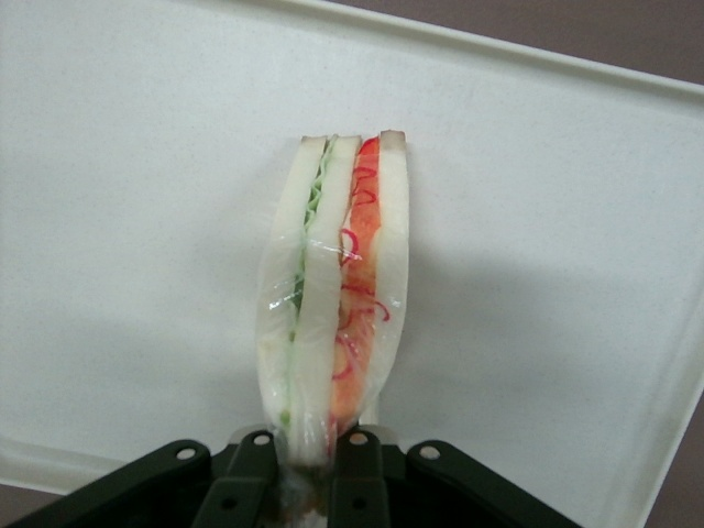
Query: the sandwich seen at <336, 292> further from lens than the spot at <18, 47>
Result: No.
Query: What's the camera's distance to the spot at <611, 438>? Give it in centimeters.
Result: 22.7 centimeters.
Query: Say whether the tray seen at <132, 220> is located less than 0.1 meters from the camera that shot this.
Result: No.
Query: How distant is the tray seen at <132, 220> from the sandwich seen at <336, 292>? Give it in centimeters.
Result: 12.7 centimeters.
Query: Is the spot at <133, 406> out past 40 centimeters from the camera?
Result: No.
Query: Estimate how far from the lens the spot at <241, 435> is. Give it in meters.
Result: 0.122 meters.
